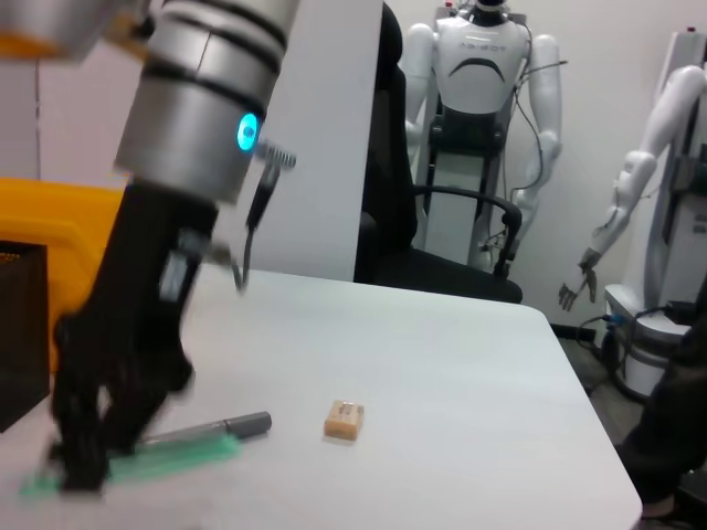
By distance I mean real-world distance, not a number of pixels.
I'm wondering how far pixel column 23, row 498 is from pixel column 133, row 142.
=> 20.2 cm
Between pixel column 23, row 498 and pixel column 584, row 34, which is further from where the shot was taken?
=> pixel column 584, row 34
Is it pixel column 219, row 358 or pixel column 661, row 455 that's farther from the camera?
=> pixel column 661, row 455
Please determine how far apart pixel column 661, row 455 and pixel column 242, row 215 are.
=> 112.3 cm
